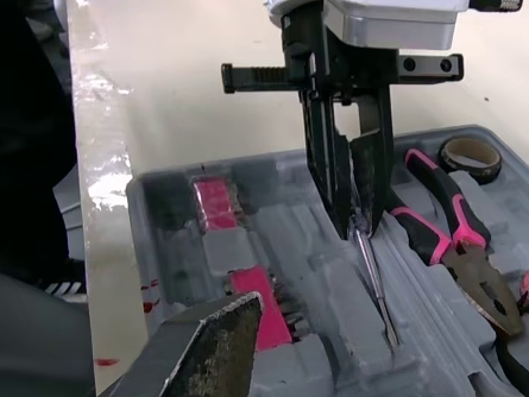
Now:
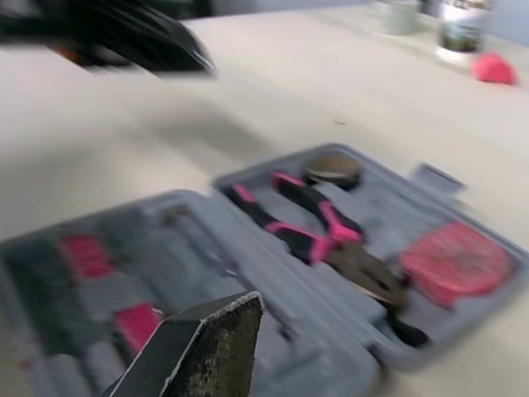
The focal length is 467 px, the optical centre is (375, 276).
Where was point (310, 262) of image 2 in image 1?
[429, 261]
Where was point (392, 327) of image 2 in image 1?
[499, 358]
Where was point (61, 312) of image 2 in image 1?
[184, 255]
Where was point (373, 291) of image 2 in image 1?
[488, 311]
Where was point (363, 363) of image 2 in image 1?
[460, 390]
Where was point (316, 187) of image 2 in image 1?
[451, 174]
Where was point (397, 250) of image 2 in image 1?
[523, 268]
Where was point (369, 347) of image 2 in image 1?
[470, 374]
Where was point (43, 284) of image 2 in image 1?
[173, 222]
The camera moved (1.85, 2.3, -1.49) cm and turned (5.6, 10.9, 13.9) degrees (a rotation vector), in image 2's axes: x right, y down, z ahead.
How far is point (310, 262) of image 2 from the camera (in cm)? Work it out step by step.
Match in image 1: (429, 261)
Lens distortion: small
Without the rotation = (429, 261) rotated by (-5.6, -10.9, -13.9) degrees = (341, 305)
Disparity in y = 305 - 262 = 43 px
Pixels from centre = 305 - 276 = 29 px
Depth = (focal length · move down - pixels from centre · move ahead) / disparity = (467 · 2.3 - 29 · (-1.49)) / 43 = (1074.1 - (-43.21)) / 43 = 1117.31 / 43 = 26.0 cm
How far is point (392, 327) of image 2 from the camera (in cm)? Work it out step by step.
Match in image 1: (499, 358)
Lens distortion: small
Without the rotation = (499, 358) rotated by (-5.6, -10.9, -13.9) degrees = (431, 381)
Disparity in y = 381 - 327 = 54 px
Pixels from centre = 381 - 276 = 105 px
Depth = (focal length · move down - pixels from centre · move ahead) / disparity = (467 · 2.3 - 105 · (-1.49)) / 54 = (1074.1 - (-156.45)) / 54 = 1230.55 / 54 = 22.8 cm
